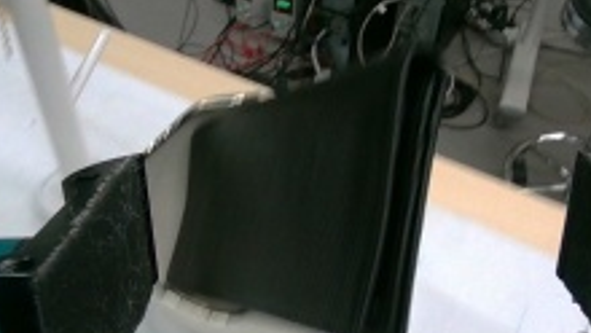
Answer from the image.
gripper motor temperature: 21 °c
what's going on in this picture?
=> a large black panel-like object with a pale edge is close to the camera beside dark gripper parts, with a white table with a wooden-looking edge and a mess of cables behind it.
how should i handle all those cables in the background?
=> move them gently and avoid yanking, since they look tangled and may be connected to equipment.
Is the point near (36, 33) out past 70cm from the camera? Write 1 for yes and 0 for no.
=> 0
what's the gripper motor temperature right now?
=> 21 °c
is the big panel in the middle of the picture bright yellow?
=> no, the big panel in the middle is black.
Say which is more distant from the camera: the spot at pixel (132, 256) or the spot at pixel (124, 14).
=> the spot at pixel (124, 14)
